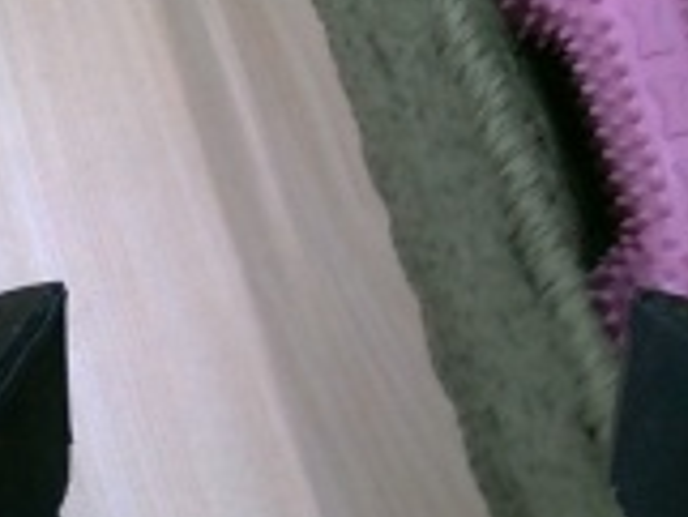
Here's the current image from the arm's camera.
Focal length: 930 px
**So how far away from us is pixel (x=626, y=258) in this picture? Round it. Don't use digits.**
twenty-two centimetres

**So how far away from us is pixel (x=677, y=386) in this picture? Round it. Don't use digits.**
nine centimetres

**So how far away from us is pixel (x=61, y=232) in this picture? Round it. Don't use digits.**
twenty-six centimetres

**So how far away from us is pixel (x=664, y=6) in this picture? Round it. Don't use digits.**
twenty-three centimetres

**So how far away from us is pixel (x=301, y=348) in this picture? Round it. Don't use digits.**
twenty-five centimetres

